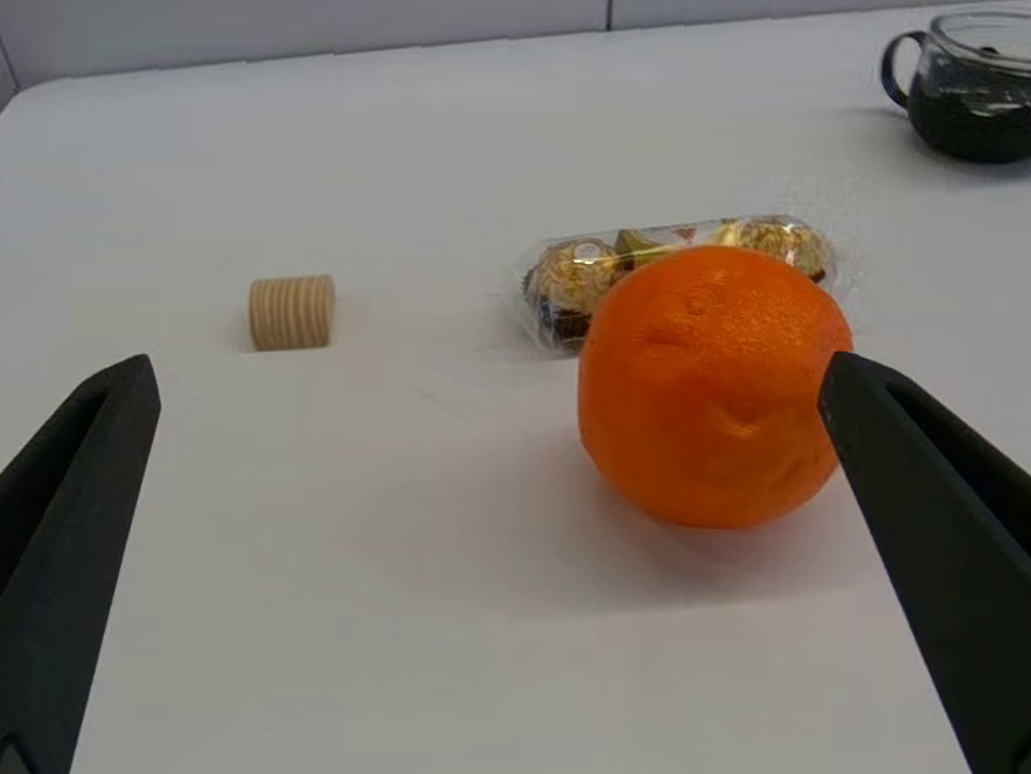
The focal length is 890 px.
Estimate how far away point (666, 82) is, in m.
0.51
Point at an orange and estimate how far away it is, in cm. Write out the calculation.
Location: (715, 339)
Endpoints: (693, 526), (729, 248)
Size in the image = √((729 − 693)² + (526 − 248)²) = 280 px
Physical size ≈ 7.4 cm
Distance = focal length × physical size ÷ size in the image = 890 × 7.4 ÷ 280 = 23.5 cm
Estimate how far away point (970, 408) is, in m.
0.29
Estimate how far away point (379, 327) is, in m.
0.35
